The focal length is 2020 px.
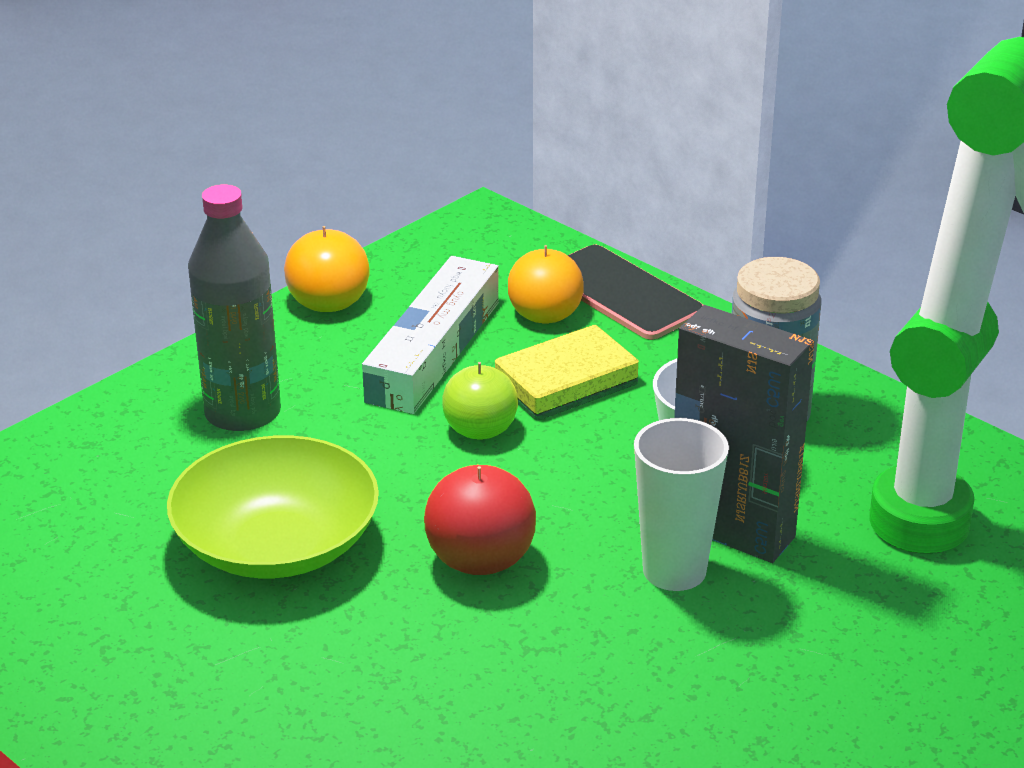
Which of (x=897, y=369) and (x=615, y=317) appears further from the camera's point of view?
(x=615, y=317)

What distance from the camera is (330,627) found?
4.754 feet

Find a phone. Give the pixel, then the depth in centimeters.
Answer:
(631, 294), 180.1 centimeters

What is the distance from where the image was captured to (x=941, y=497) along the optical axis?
1502 mm

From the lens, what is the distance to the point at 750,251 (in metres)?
3.066

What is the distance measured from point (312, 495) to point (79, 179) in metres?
2.469

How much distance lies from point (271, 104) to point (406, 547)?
2.743 metres

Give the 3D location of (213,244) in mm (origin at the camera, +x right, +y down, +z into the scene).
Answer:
(-230, -108, 1563)

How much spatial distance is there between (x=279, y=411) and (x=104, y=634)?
0.290 meters

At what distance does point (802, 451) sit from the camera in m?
1.482

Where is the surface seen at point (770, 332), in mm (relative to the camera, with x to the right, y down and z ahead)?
(184, -37, 1438)

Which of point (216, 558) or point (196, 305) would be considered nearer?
point (216, 558)

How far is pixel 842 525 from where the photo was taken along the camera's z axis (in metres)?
1.543

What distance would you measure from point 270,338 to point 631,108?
5.221 feet

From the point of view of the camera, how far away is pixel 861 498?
61.81 inches

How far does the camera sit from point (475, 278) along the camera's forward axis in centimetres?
176.3

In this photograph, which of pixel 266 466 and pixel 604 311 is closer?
pixel 266 466

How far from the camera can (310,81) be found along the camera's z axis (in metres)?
4.231
